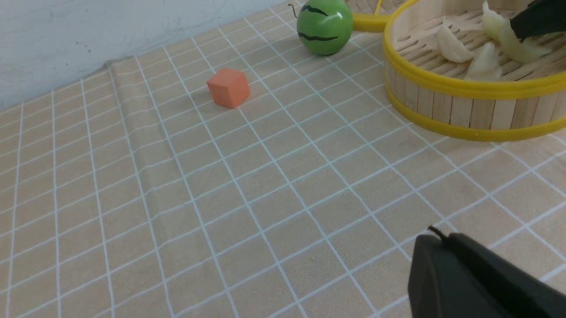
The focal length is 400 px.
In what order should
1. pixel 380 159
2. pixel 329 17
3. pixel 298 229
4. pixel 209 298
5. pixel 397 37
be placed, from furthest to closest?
pixel 329 17 > pixel 397 37 > pixel 380 159 > pixel 298 229 > pixel 209 298

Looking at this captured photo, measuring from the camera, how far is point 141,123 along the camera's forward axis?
531mm

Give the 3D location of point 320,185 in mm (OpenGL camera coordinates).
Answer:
(36, -22, -397)

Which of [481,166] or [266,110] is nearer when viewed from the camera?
[481,166]

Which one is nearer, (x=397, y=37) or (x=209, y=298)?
(x=209, y=298)

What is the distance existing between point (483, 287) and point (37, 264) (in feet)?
1.42

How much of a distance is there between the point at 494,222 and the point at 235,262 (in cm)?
22.2

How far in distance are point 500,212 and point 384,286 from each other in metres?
0.12

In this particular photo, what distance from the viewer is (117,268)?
376 millimetres

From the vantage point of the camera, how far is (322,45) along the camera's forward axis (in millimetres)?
534

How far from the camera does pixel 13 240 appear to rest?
427 millimetres

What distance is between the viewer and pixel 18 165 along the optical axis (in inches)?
20.52

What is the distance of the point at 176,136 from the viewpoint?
0.50 metres

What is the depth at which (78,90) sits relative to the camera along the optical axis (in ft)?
2.06

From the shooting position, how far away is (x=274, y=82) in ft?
1.76

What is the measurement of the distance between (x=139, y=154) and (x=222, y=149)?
107 millimetres

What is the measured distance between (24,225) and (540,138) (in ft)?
1.78

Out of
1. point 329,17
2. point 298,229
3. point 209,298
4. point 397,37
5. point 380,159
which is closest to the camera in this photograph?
point 209,298

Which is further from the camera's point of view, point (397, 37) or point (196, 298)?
point (397, 37)

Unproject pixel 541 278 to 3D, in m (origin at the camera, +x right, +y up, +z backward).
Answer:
(0.188, -0.085, -0.295)

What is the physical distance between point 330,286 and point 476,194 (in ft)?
0.51

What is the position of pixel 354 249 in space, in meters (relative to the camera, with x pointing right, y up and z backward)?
(0.059, -0.073, -0.341)

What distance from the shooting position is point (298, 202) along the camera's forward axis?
388mm
